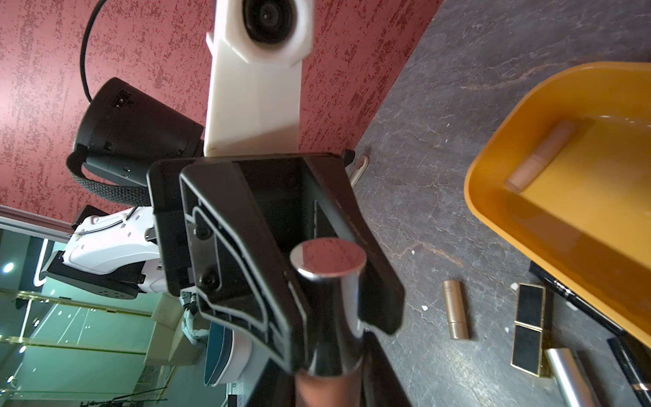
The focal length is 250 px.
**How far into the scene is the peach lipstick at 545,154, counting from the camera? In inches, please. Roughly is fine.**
11

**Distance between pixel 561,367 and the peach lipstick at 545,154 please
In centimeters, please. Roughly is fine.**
19

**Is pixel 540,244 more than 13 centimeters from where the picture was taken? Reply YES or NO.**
YES.

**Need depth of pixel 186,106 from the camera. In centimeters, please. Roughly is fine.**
57

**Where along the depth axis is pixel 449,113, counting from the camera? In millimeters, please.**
441

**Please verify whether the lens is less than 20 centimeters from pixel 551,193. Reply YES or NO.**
NO.

